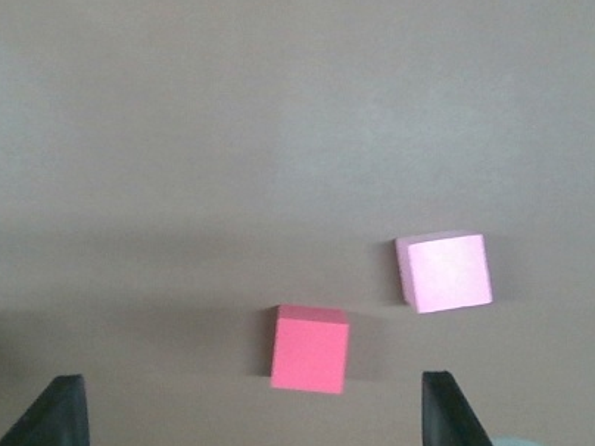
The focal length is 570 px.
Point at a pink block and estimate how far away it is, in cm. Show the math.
Location: (445, 271)
Endpoints: (438, 235), (449, 309)
Size in the image = sqrt((449 - 438)**2 + (309 - 235)**2) = 75 px
True size ~ 6.3 cm
Distance = focal length * true size / size in the image = 570 * 6.3 / 75 = 47.9 cm
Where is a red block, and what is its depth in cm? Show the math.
Location: (308, 349)
Endpoints: (273, 346), (347, 352)
Size in the image = sqrt((347 - 273)**2 + (352 - 346)**2) = 74 px
True size ~ 6.2 cm
Distance = focal length * true size / size in the image = 570 * 6.2 / 74 = 47.8 cm
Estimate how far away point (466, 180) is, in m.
0.539
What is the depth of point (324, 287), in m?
0.539
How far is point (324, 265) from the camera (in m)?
0.539
